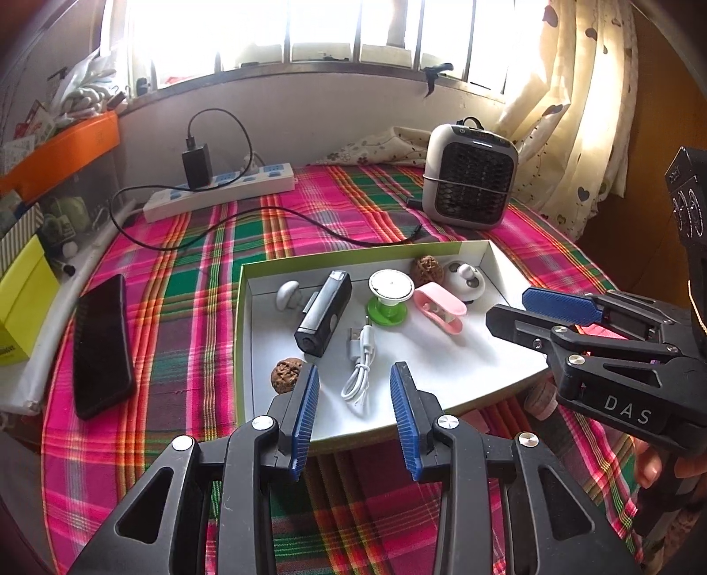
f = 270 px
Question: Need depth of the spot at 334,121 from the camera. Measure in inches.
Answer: The spot at 334,121 sits about 18.4 inches away.

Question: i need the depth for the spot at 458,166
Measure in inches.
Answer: Its depth is about 10.9 inches.

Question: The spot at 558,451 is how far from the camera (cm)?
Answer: Approximately 13.5 centimeters.

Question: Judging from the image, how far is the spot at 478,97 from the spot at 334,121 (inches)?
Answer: About 14.8 inches apart.

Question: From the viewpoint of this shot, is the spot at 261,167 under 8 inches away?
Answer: No.

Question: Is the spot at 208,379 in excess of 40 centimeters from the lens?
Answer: No.

